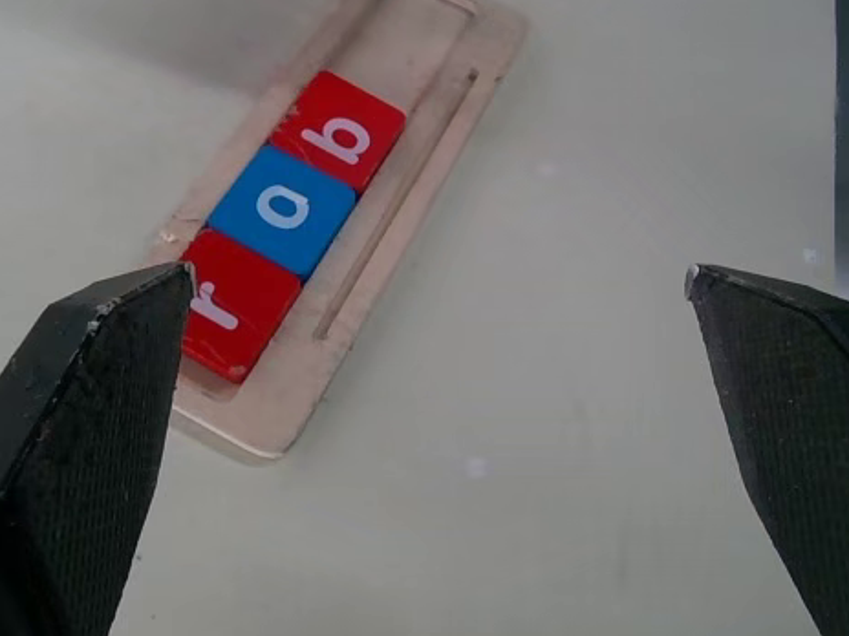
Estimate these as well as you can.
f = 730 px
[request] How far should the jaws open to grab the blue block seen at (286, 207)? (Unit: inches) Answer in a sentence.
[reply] From the image, the width of the blue block seen at (286, 207) is estimated at 1.2 inches.
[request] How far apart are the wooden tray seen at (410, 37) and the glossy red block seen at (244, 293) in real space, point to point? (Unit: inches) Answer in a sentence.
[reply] distance from the wooden tray seen at (410, 37) to the glossy red block seen at (244, 293) is roughly 4.2 inches
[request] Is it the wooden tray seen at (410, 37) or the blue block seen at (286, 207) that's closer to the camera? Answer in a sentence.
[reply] Out of the wooden tray seen at (410, 37) and the blue block seen at (286, 207), closest to the camera is the blue block.
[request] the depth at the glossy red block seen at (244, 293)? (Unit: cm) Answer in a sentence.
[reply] The glossy red block seen at (244, 293) sits 18.8 centimeters from the camera.
